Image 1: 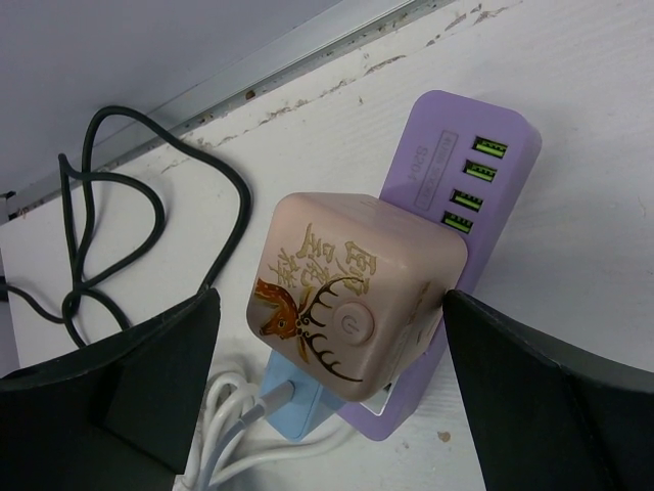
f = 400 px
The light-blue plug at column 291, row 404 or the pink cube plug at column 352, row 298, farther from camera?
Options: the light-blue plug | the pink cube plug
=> the light-blue plug
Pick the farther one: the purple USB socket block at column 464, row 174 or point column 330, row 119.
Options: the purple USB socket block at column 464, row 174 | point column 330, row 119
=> point column 330, row 119
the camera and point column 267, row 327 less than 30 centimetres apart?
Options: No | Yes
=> Yes
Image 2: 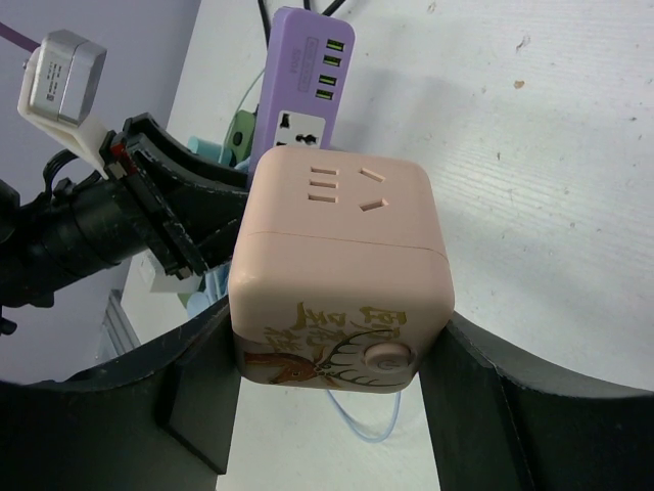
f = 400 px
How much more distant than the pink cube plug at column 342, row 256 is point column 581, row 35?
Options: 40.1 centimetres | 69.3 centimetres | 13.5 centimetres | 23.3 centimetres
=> 13.5 centimetres
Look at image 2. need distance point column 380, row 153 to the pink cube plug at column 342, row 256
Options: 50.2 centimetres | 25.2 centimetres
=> 25.2 centimetres
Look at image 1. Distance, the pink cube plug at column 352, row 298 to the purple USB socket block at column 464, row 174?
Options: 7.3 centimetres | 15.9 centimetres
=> 7.3 centimetres
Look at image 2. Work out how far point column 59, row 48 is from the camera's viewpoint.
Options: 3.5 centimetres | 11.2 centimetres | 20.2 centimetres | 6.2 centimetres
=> 20.2 centimetres
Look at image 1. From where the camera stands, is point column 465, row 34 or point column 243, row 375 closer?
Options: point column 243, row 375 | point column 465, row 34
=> point column 465, row 34
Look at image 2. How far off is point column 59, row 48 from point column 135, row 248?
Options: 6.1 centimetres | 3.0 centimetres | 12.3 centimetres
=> 12.3 centimetres
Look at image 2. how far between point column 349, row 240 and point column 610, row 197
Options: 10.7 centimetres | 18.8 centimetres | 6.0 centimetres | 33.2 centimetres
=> 18.8 centimetres
